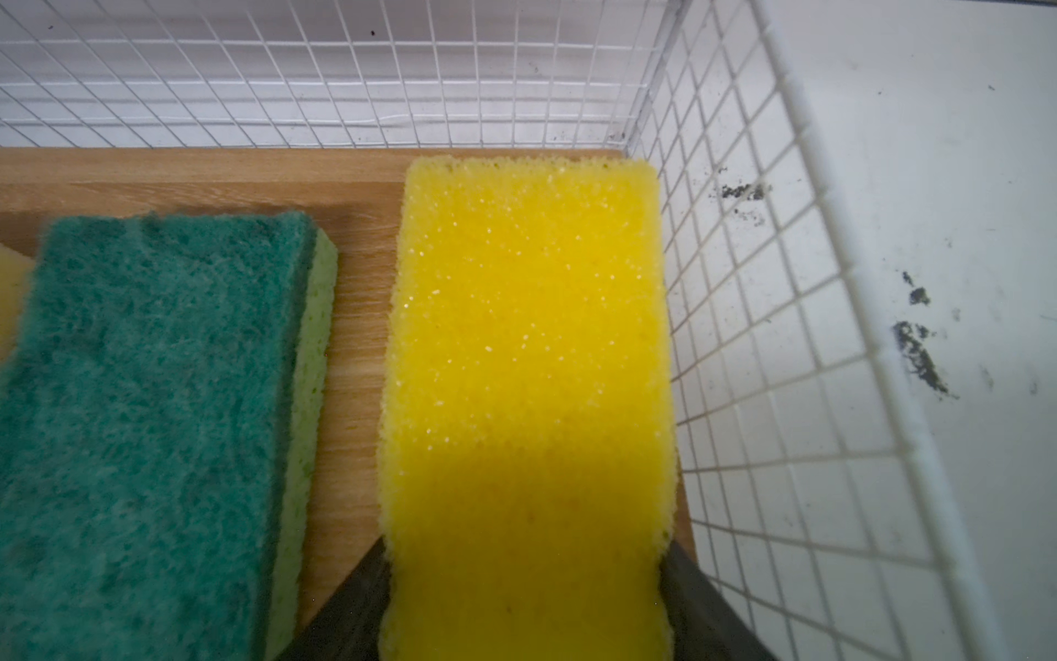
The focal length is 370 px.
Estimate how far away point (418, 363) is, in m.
0.087
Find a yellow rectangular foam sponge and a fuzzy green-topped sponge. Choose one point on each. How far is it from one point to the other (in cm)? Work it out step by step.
Yellow rectangular foam sponge: pixel (526, 450), depth ≈ 8.5 cm
Fuzzy green-topped sponge: pixel (163, 373), depth ≈ 9.4 cm
Difference in the image plane ≈ 9.4 cm
Depth difference = 9.4 - 8.5 = 0.9 cm
Straight-line distance = √(difference in the image plane² + depth difference²) = √(9.4² + 0.9²) = 9.4 cm
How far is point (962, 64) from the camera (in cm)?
20.8
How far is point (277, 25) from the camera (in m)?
0.112
